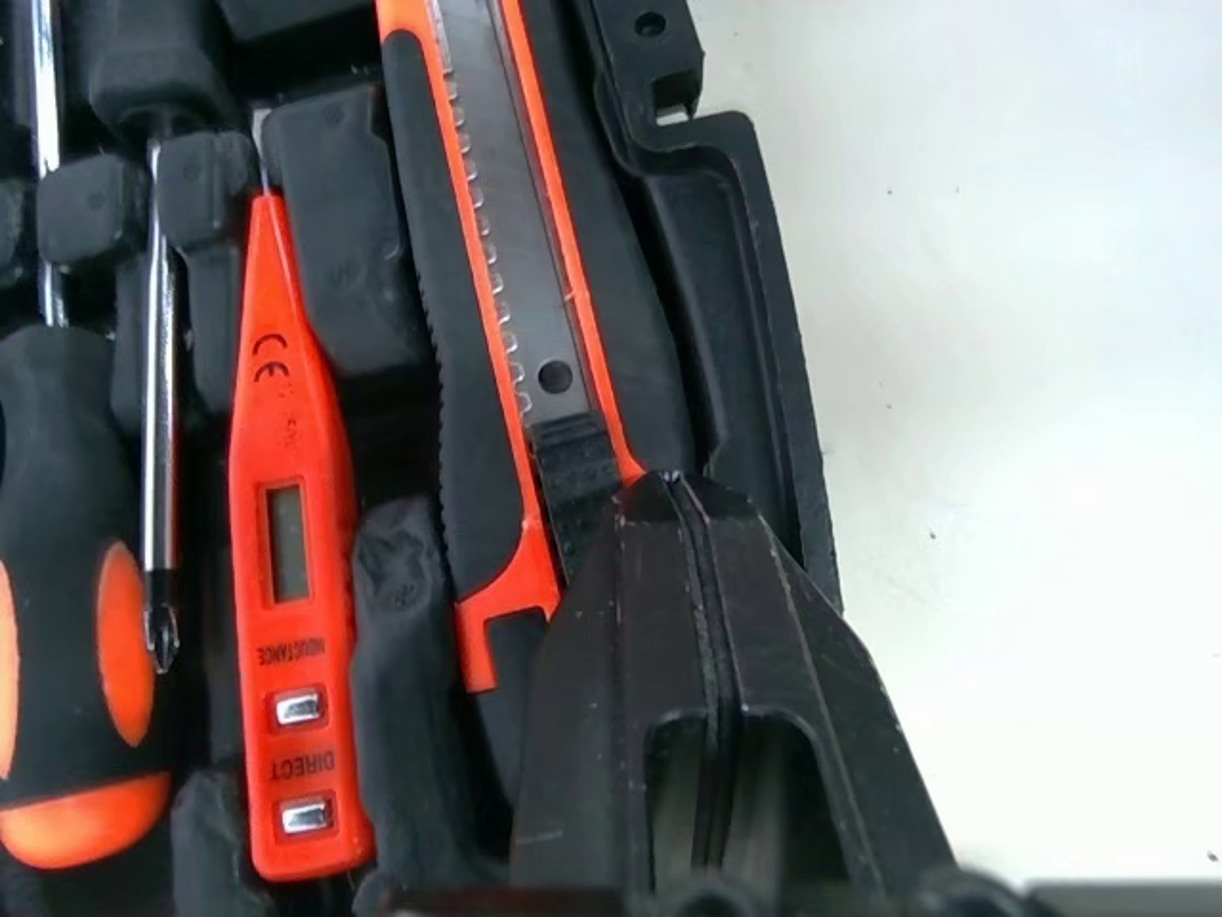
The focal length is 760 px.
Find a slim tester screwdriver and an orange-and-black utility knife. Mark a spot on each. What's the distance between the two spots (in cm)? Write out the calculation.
Slim tester screwdriver: at (291, 463), depth ≈ 11.2 cm
Orange-and-black utility knife: at (541, 444), depth ≈ 10.7 cm
Offset in the image plane ≈ 3.8 cm
Depth offset = 11.2 - 10.7 = 0.5 cm
Distance = sqrt(offset in the image plane^2 + depth offset^2) = sqrt(3.8^2 + 0.5^2) = 3.8 cm
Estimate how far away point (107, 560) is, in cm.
11.5
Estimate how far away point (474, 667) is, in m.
0.103
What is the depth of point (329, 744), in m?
0.101
